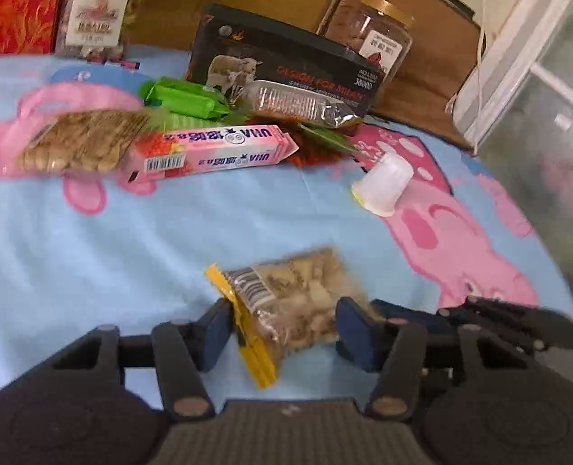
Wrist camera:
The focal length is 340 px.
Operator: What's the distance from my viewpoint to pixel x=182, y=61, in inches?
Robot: 14.4 in
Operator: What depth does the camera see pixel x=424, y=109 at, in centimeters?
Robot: 60.6 cm
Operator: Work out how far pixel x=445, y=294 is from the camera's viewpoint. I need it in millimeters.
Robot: 231 mm
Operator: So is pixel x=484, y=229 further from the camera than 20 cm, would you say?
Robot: yes
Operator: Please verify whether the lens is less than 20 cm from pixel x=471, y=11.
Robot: no
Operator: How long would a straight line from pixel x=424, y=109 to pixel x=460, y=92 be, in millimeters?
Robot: 138 mm
